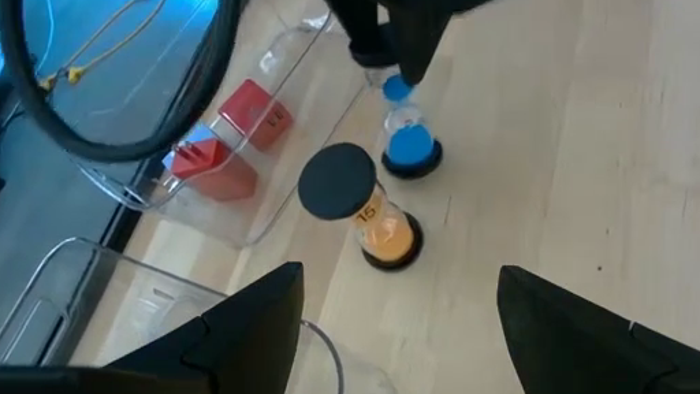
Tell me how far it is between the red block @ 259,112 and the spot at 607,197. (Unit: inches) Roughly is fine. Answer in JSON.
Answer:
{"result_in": 12}
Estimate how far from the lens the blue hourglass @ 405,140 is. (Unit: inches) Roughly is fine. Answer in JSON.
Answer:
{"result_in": 13}
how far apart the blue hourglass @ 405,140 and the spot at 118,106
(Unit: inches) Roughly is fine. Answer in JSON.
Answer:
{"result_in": 89}
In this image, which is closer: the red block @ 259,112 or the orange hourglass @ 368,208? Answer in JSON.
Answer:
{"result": "orange hourglass"}
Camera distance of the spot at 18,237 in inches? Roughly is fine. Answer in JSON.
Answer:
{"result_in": 81}
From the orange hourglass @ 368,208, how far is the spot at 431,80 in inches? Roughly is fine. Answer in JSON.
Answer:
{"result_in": 7}
